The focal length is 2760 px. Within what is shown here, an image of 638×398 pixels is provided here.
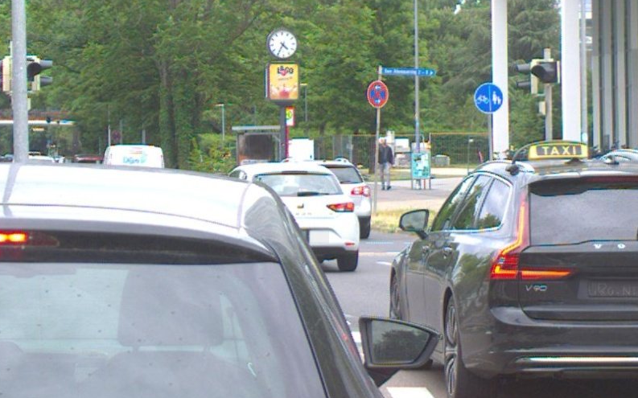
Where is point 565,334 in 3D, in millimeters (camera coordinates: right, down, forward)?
(1295, 708, 14569)

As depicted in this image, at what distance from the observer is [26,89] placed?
46.0 metres

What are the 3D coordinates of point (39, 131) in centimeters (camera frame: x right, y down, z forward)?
(-424, -102, 4175)

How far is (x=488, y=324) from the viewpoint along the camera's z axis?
1547cm

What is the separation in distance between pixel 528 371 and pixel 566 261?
2.12 feet

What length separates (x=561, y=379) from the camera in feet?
47.7

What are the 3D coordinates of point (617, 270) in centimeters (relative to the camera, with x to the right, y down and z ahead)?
(157, 38, 1456)

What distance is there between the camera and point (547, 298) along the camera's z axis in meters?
14.6

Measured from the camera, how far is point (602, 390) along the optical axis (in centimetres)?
1495

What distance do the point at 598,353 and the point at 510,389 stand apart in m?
0.88

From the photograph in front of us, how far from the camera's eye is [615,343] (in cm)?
1445

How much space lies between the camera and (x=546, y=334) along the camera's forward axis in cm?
1464

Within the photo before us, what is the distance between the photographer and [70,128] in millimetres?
41799

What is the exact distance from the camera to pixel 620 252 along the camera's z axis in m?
14.5
